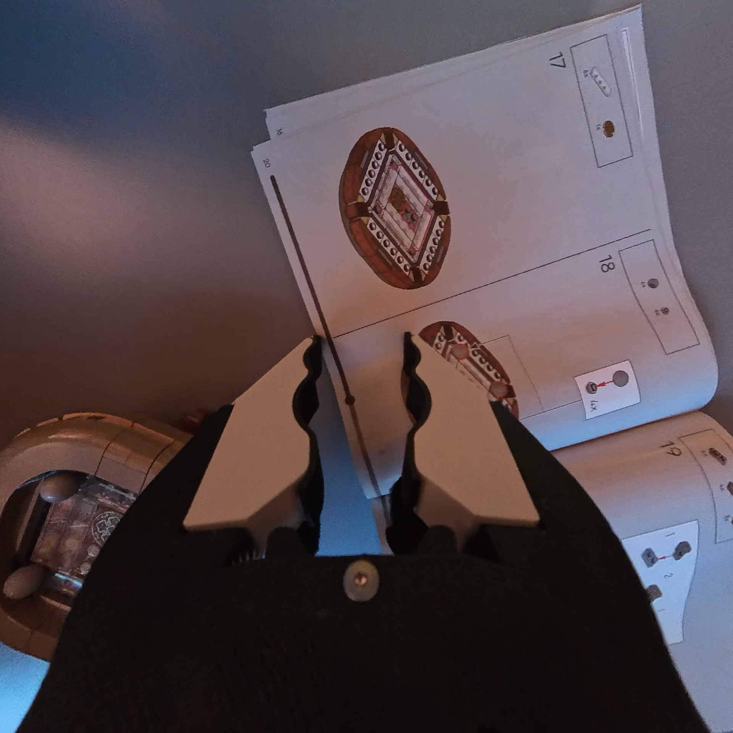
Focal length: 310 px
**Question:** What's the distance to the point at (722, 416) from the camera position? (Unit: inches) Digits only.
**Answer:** 6.3

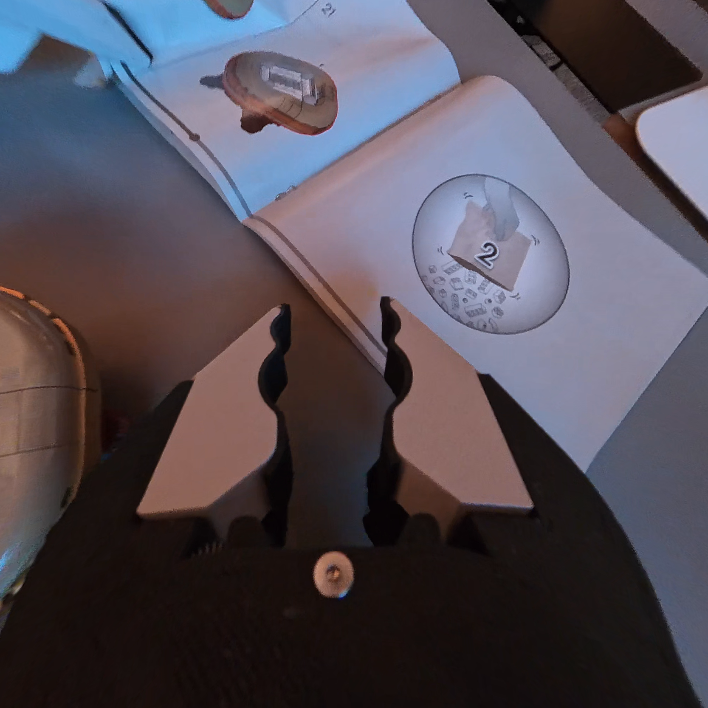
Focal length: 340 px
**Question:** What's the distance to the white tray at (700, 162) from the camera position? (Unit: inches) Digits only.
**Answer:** 8.7

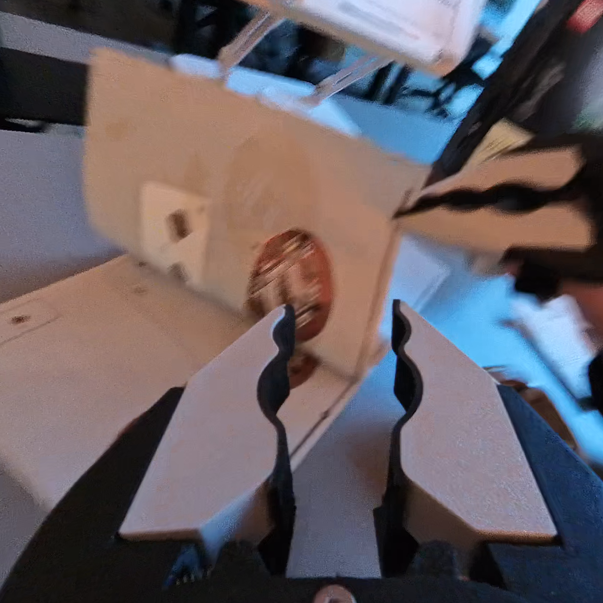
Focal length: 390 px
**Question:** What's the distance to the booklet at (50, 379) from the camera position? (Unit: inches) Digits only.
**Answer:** 8.2

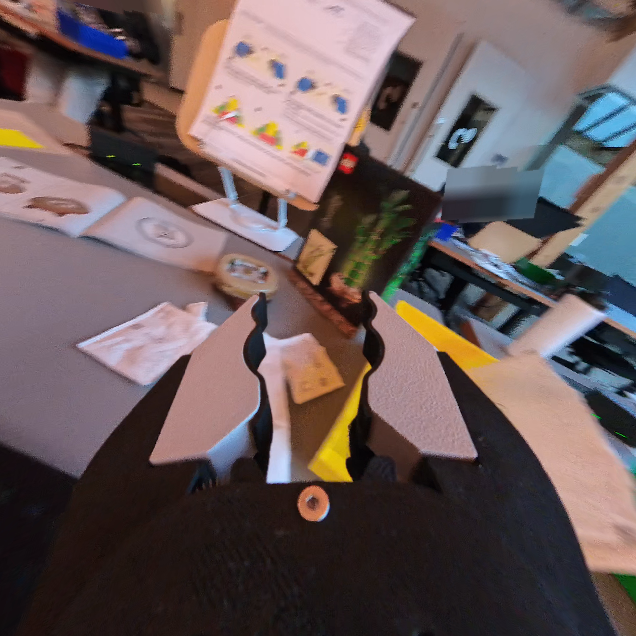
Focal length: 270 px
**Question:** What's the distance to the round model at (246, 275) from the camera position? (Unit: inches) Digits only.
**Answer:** 16.6

